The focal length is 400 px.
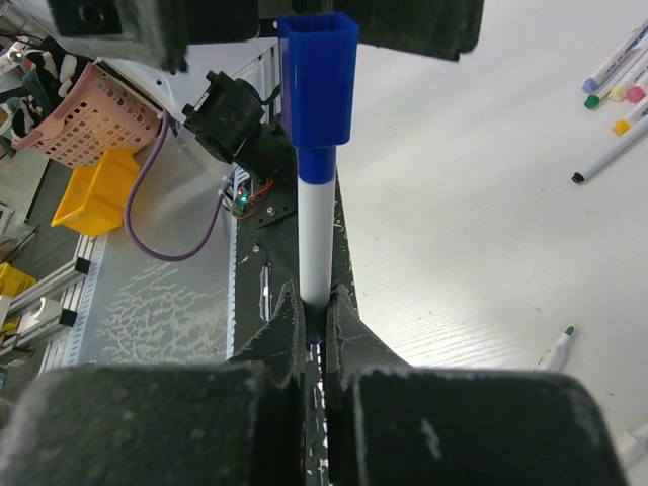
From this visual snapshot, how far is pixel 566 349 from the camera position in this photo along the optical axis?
278 millimetres

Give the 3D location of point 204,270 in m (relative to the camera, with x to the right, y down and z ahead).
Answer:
(-0.167, 0.037, 0.550)

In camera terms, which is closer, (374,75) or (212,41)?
(212,41)

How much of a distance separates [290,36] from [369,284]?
0.34 m

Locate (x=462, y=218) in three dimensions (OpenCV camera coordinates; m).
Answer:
(0.129, -0.024, 0.368)

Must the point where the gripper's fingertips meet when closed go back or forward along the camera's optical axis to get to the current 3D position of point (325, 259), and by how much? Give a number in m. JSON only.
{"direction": "back", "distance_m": 0.043}

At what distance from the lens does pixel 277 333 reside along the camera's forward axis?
95 mm

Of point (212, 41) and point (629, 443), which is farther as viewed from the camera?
point (629, 443)

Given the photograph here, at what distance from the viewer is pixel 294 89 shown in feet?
0.24

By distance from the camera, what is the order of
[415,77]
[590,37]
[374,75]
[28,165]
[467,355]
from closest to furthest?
[467,355], [590,37], [415,77], [374,75], [28,165]

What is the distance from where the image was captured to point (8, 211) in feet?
13.46

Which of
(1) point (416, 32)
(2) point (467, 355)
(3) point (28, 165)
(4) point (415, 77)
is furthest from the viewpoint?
(3) point (28, 165)

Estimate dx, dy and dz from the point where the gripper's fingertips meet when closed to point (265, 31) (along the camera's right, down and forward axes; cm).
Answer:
(-2.0, -9.5, -0.5)

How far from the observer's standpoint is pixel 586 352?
271 mm

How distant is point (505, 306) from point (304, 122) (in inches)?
11.41

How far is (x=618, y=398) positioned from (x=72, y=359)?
725 millimetres

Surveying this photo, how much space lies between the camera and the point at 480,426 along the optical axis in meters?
0.03

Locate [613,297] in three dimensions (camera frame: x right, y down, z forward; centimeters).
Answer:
(20.4, 3.7, 27.6)

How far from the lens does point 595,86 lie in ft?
1.12

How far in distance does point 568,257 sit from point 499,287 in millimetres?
55

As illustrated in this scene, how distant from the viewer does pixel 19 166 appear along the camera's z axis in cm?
436.6

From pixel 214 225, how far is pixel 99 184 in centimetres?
30.1

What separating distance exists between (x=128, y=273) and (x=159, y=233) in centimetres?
8.6

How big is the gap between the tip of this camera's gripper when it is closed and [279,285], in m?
0.31

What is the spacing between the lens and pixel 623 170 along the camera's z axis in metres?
0.31

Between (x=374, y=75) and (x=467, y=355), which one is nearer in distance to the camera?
(x=467, y=355)

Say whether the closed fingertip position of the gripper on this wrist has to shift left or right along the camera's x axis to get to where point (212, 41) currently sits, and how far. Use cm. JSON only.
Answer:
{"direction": "left", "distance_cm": 3.5}
